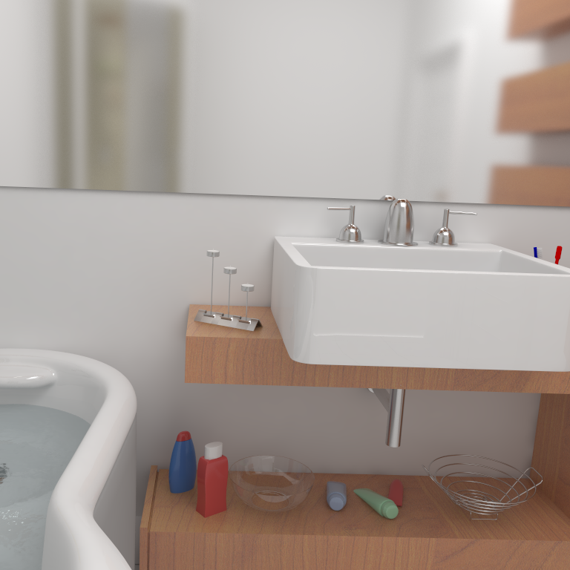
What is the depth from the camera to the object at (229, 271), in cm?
176.0
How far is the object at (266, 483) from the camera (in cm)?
190.5
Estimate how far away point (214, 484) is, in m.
1.818
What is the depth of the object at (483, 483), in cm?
190.3
